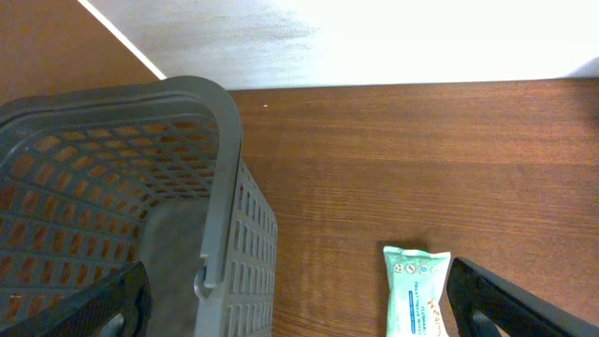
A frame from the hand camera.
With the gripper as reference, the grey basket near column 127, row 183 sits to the left.
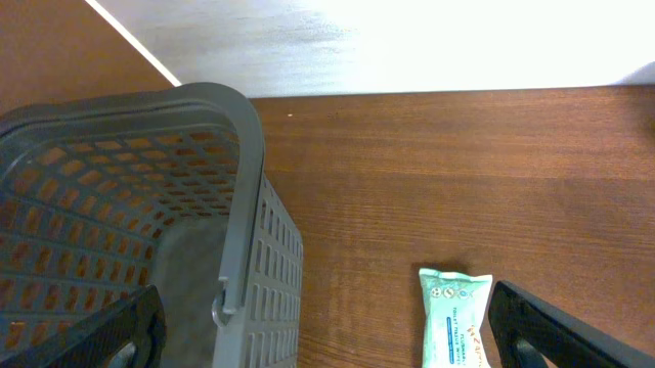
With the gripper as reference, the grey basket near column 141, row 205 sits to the left.
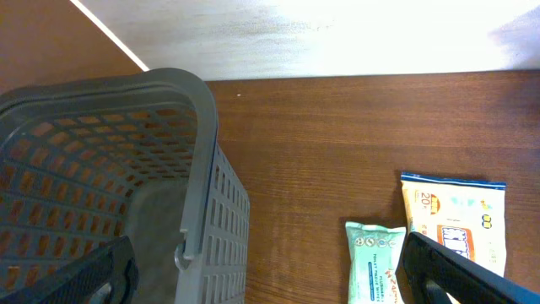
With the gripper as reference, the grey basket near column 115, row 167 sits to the left.
